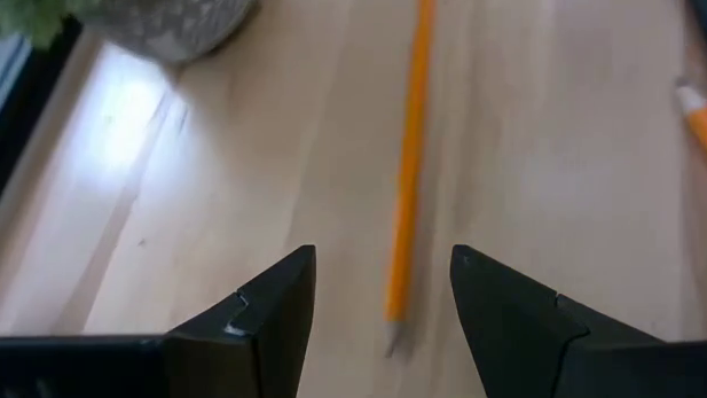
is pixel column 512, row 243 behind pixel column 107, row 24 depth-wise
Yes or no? No
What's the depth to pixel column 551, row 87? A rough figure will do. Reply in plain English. Somewhere near 6 inches.
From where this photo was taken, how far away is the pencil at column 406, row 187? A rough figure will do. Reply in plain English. Maybe 6 inches.
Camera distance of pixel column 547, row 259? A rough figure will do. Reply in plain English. It's roughly 5 inches from the lens.
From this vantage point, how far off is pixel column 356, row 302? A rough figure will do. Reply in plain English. About 5 inches from the camera.
